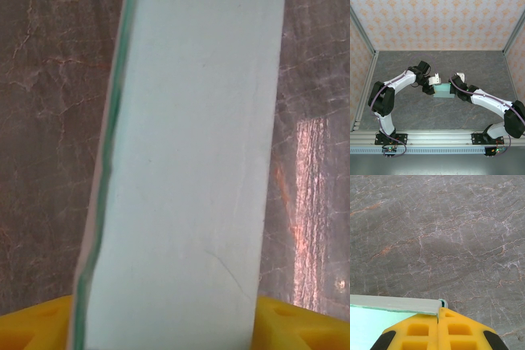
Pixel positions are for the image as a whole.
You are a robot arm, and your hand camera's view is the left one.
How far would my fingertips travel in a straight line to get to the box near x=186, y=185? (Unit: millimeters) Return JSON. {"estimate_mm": 42}
